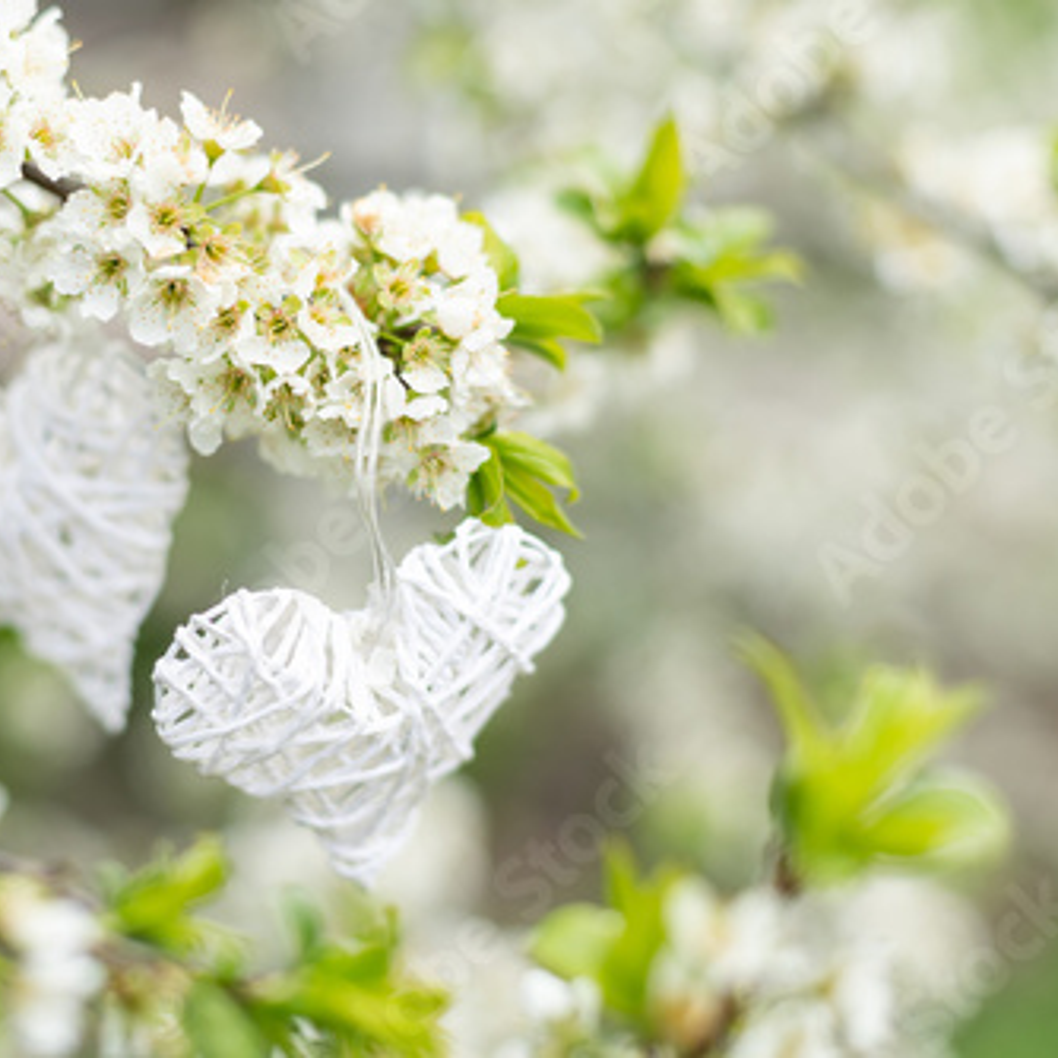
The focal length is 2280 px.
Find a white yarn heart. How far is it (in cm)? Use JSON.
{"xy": [362, 685], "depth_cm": 38.8}
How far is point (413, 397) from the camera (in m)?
0.39
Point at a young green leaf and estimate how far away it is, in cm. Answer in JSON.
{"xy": [654, 188], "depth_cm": 50.4}
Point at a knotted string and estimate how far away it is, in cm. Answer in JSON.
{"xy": [372, 451], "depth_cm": 37.7}
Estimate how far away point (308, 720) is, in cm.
38.0
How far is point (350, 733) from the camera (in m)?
0.38
